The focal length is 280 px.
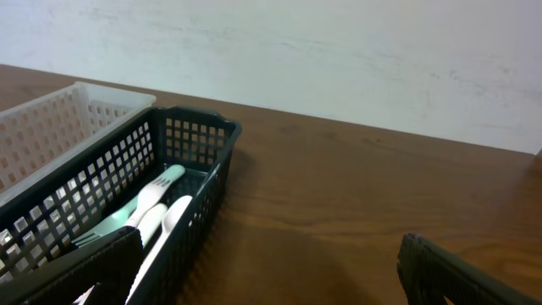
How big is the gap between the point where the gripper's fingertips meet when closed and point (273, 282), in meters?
0.19

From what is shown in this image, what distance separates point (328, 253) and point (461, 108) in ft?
1.53

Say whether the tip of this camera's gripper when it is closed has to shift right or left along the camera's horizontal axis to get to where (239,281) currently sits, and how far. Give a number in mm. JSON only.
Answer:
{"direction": "left", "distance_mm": 27}

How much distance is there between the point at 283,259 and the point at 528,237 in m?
0.34

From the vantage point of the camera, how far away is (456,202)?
40.6 cm

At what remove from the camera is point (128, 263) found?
89mm

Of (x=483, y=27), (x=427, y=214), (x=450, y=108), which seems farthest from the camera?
(x=450, y=108)

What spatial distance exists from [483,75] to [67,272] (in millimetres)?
671

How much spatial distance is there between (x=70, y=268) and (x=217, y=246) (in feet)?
0.76

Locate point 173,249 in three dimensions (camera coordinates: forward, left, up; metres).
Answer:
(0.184, 0.064, -0.066)

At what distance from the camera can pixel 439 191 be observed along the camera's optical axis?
425 mm

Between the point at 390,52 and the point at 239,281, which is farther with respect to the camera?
the point at 390,52

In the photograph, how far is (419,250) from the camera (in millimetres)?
82

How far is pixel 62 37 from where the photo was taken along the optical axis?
0.59m

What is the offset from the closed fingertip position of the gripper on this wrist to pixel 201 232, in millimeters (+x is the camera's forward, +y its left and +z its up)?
(193, 69, -50)

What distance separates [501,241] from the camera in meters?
0.35

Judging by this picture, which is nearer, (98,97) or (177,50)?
(98,97)

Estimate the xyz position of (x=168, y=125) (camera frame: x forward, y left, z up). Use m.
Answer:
(0.360, 0.131, 0.033)

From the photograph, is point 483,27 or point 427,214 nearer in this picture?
point 427,214

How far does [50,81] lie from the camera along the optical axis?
23.16 inches

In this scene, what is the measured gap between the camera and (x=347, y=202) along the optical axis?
0.38 metres

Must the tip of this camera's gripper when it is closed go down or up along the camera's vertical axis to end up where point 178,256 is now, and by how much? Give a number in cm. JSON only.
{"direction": "down", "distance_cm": 4.7}

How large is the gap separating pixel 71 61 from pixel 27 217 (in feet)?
1.79

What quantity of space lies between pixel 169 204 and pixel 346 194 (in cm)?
23.8

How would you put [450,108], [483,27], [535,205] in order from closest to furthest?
[535,205] → [483,27] → [450,108]

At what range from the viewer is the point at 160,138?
0.37 meters

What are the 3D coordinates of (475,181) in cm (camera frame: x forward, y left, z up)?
(46.3, -35.3, -5.2)
